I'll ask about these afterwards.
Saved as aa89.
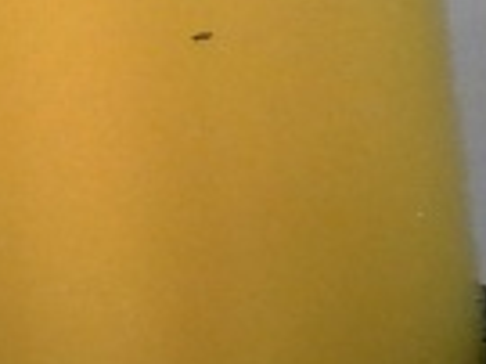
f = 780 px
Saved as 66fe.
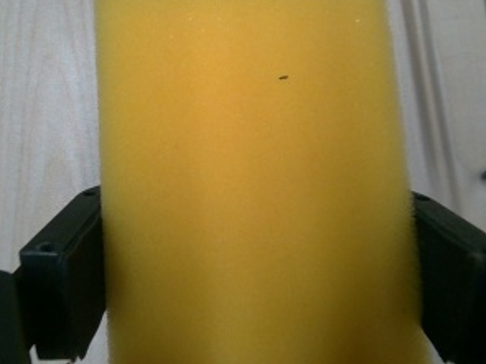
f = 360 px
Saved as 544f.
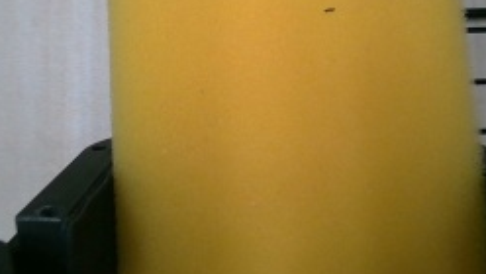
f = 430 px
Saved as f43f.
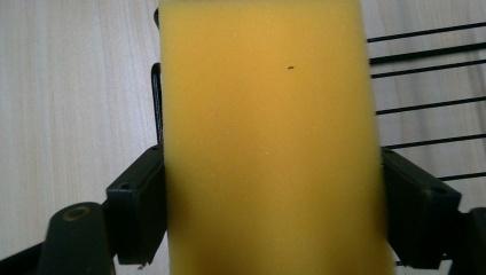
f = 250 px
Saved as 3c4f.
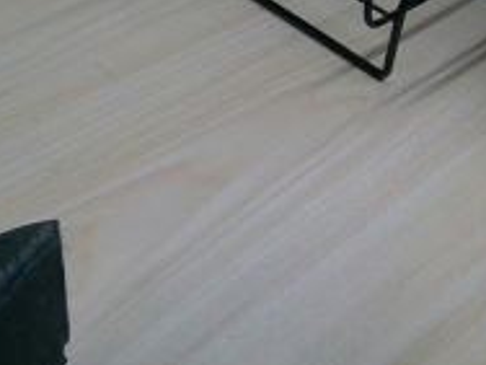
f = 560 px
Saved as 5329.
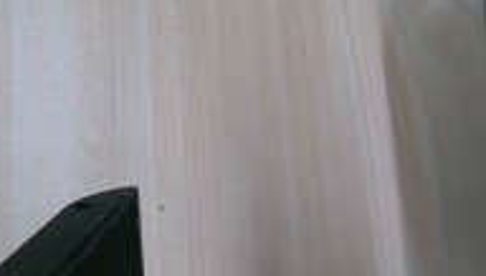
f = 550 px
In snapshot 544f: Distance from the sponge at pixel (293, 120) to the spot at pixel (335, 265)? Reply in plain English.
About 2.4 centimeters.
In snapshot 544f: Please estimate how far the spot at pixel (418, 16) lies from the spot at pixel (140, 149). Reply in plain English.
Roughly 5.2 centimeters.
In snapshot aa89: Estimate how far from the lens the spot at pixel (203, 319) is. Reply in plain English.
It's about 6.8 centimeters away.
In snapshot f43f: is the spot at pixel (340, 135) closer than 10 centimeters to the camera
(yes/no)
yes
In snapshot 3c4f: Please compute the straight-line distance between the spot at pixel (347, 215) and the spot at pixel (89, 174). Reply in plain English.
~10.3 centimeters
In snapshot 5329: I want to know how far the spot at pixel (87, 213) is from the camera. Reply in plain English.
Approximately 8.5 centimeters.
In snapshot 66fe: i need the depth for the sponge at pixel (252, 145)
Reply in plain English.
Its depth is about 6.8 centimeters.
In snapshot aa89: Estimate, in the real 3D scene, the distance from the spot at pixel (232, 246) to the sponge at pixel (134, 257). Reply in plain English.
Close to 0.8 centimeters.
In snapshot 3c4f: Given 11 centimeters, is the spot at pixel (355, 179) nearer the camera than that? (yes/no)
no
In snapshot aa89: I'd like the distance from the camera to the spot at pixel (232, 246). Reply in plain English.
Close to 6.9 centimeters.
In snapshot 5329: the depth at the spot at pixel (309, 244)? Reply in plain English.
Estimated at 15.5 centimeters.
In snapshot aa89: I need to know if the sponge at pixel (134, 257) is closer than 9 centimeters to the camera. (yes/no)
yes
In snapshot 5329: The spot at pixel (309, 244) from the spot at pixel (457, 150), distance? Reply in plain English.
Roughly 5.2 centimeters in a straight line.
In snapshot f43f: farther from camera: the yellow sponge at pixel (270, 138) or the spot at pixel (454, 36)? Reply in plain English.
I'd go with the spot at pixel (454, 36).
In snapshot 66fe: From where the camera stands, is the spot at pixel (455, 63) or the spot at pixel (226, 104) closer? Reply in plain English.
The spot at pixel (226, 104) is closer to the camera.
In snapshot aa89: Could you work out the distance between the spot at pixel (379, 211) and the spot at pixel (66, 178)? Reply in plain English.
Roughly 2.8 centimeters.
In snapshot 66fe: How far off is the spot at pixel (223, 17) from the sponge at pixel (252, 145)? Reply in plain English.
Around 2.5 centimeters.
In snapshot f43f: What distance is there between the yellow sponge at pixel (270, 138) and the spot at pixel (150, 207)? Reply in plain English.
Best guess: 3.9 centimeters.
